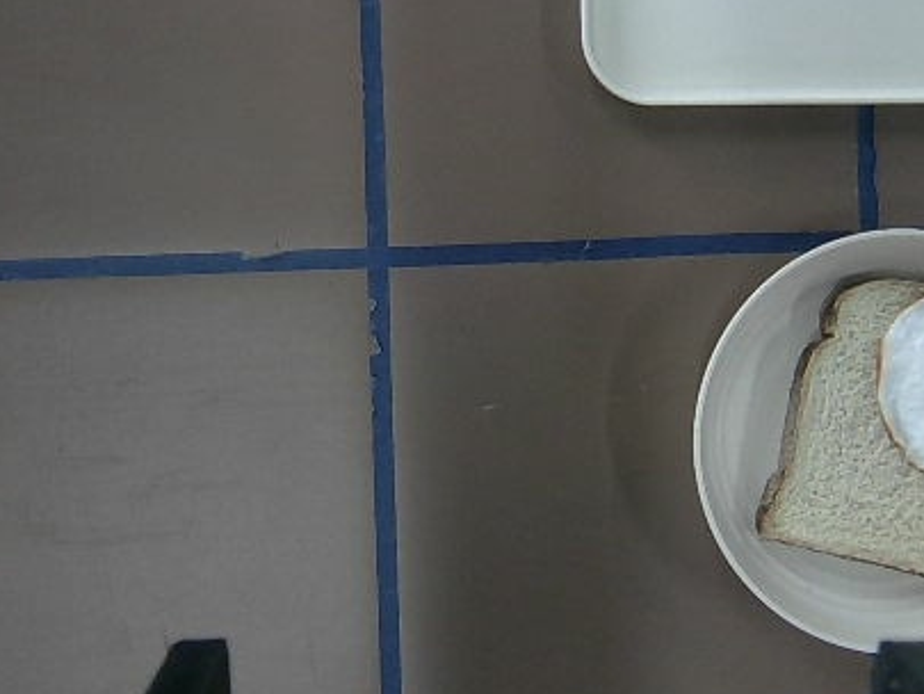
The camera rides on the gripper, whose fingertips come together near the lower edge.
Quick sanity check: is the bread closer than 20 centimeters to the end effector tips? no
